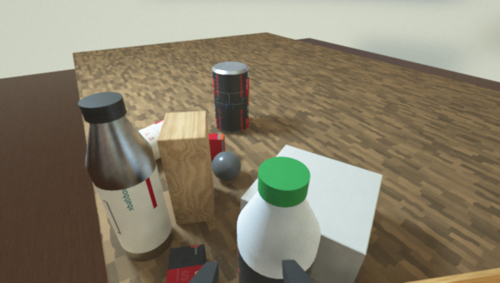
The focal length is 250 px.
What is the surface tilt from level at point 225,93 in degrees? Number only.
90
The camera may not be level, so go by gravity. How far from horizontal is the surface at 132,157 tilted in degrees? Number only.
68
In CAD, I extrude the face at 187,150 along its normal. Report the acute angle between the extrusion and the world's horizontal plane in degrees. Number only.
0
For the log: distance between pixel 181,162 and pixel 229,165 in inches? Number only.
3.9
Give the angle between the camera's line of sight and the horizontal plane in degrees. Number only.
33
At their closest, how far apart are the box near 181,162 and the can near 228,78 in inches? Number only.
5.7
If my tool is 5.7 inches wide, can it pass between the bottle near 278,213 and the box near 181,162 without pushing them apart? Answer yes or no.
No.
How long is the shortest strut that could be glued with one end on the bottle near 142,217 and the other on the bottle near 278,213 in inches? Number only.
3.6
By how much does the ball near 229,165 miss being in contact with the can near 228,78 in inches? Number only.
3.9
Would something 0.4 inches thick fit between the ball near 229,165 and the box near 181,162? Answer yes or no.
No.
